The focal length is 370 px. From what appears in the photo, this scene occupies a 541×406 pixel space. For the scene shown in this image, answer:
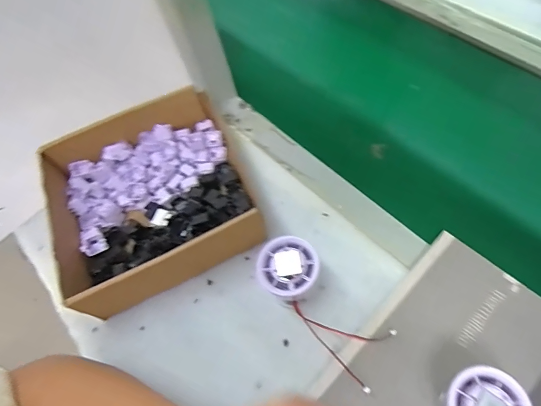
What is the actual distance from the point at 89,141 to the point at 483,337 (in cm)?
48.0

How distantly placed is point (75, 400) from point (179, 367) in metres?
0.131

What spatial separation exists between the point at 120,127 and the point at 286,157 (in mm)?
207

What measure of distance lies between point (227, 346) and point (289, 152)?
0.799 feet

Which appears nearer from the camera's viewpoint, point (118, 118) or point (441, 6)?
point (118, 118)

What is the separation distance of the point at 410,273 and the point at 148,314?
278 mm

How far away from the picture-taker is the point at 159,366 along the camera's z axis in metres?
0.385

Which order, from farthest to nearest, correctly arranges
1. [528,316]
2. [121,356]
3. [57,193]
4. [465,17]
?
1. [465,17]
2. [57,193]
3. [121,356]
4. [528,316]

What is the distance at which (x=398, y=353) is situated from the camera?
13.27 inches

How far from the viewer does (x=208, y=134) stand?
0.479 m

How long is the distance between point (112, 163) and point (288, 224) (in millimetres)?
234

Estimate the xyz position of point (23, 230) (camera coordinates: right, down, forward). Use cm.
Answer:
(-29.9, 3.3, 47.5)

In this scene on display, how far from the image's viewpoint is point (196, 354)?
38.0 centimetres

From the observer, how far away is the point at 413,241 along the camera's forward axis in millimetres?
396

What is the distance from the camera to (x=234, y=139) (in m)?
0.478

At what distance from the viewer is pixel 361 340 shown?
352mm

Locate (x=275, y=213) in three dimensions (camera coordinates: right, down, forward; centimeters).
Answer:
(0.6, 1.2, 42.8)

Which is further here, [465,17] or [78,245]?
[465,17]

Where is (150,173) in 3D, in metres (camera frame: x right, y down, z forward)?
(-0.147, -0.037, 0.471)

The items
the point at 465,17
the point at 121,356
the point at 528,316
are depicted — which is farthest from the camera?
the point at 465,17

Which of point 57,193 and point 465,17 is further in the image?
point 465,17

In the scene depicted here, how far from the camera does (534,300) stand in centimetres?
34.0

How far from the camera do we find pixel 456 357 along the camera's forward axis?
325mm
